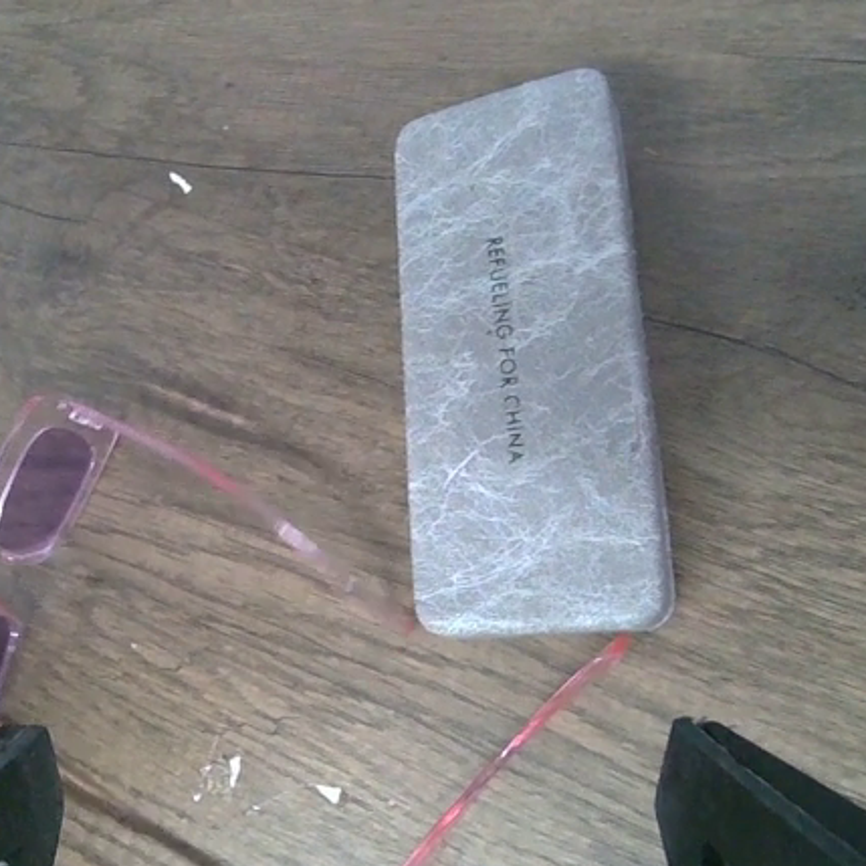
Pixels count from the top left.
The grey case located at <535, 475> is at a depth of 0.208 metres.
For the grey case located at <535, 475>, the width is 0.065 metres.
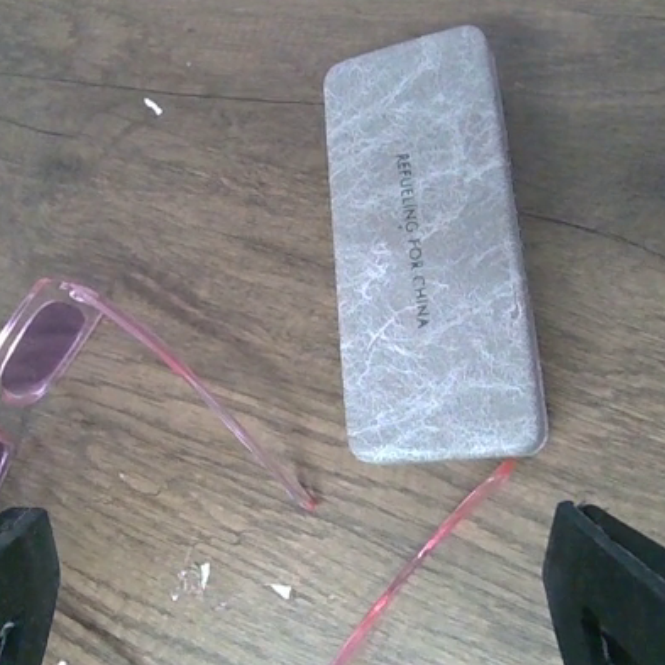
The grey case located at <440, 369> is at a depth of 0.225 metres.
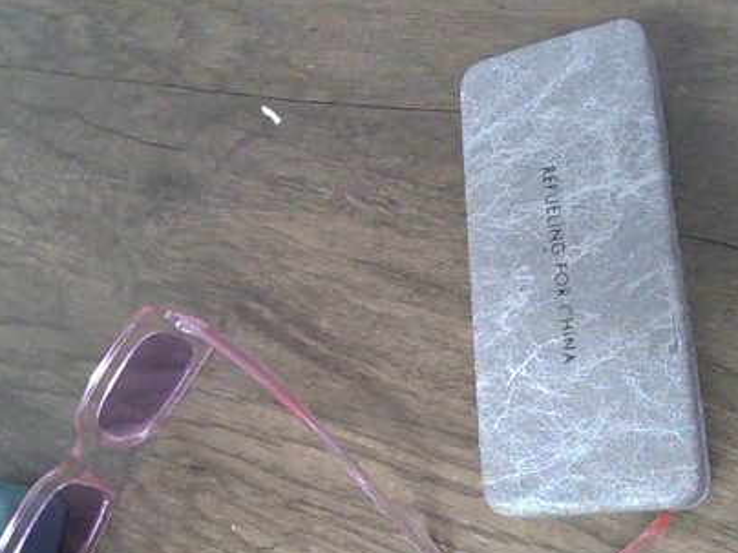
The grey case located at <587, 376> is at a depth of 0.216 metres.
